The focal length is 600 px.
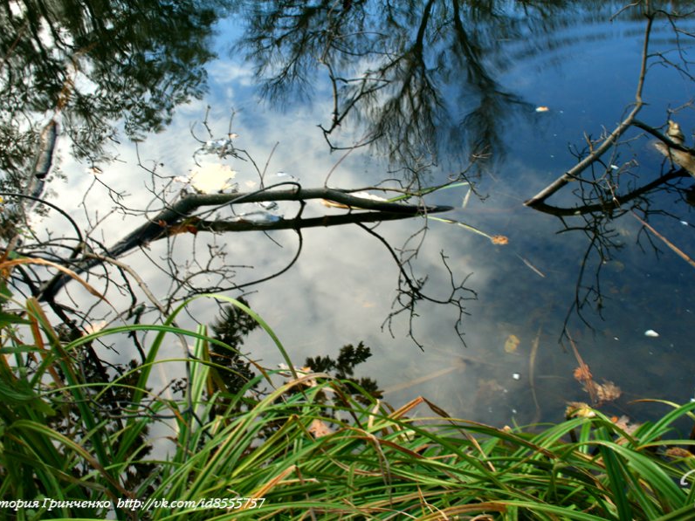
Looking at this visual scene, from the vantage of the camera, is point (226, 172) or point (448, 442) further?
point (226, 172)

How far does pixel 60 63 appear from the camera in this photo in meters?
5.08

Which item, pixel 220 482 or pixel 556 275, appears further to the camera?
pixel 556 275

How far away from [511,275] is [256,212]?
151cm

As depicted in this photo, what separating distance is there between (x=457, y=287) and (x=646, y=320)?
90 centimetres

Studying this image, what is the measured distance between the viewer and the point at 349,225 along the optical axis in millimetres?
3486

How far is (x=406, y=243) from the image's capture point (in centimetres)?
332

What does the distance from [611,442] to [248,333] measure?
1.86 m

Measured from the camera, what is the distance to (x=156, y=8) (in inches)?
228

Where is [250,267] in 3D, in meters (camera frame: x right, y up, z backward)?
(-0.53, -0.04, -3.23)

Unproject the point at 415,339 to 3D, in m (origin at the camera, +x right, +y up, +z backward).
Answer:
(0.32, -0.37, -2.83)

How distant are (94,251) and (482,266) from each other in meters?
2.08

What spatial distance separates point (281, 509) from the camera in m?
1.44

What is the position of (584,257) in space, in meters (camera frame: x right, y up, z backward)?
(1.27, 0.01, -3.19)

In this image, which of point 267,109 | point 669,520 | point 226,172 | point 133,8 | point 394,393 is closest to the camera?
point 669,520

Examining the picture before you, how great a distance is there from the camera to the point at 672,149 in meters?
3.78

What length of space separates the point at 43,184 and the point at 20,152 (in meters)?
0.55

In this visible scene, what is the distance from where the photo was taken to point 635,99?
169 inches

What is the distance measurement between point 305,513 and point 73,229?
260 centimetres

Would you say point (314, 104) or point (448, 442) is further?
point (314, 104)

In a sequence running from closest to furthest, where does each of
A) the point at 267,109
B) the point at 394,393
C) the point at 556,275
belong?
the point at 394,393
the point at 556,275
the point at 267,109

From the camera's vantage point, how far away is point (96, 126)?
437cm

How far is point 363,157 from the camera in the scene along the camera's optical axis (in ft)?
13.0
